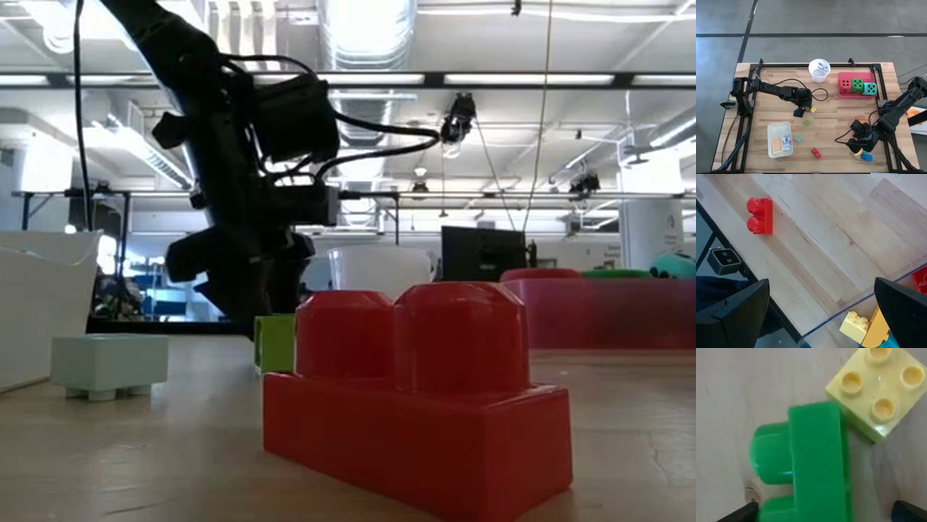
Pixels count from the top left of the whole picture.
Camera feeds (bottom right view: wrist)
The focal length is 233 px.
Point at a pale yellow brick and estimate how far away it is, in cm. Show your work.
Location: (881, 383)
Opposite edges: (849, 359), (907, 411)
Apparent size = sqrt((907 - 849)^2 + (411 - 359)^2) = 78 px
Actual size: about 2.9 cm
Distance = focal length * actual size / apparent size = 233 * 2.9 / 78 = 8.7 cm
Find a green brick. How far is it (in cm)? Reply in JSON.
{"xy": [809, 519], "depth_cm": 7.7}
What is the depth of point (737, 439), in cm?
11.4
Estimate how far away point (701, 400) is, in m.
0.12
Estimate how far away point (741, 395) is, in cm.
11.3
